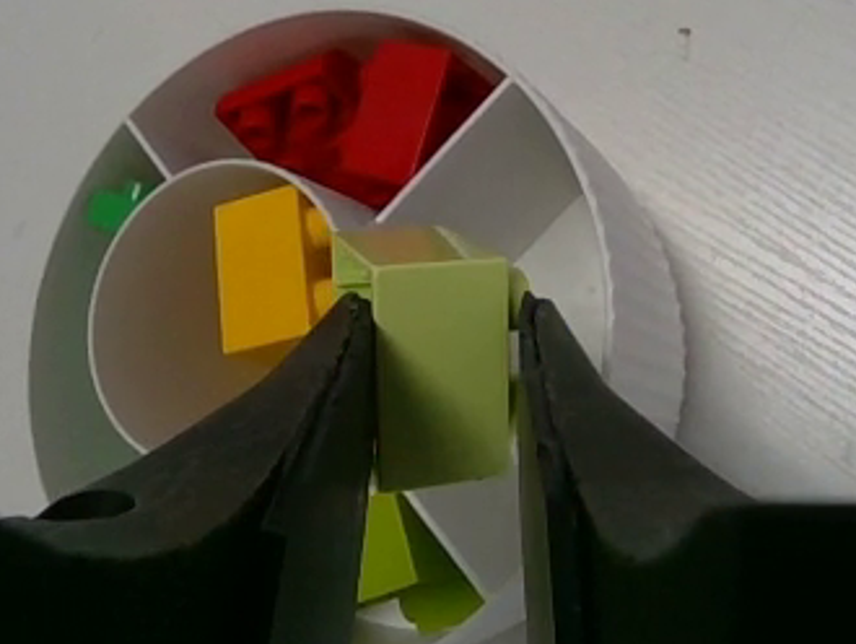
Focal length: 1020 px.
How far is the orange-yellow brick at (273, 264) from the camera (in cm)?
20.7
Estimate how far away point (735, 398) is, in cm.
27.2
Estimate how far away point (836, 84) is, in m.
0.28
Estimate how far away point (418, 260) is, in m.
0.14
